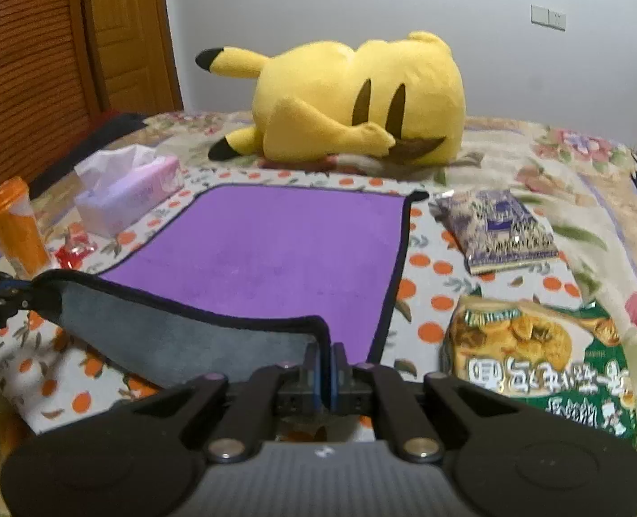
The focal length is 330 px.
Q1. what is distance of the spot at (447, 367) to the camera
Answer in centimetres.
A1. roughly 19.2 cm

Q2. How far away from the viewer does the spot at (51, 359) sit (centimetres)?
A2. roughly 23.2 cm

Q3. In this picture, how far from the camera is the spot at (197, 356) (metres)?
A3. roughly 0.175 m

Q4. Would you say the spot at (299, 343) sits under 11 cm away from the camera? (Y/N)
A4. N

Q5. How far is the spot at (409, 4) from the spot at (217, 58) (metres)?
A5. roughly 1.124 m

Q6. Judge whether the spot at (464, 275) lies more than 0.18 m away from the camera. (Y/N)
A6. Y

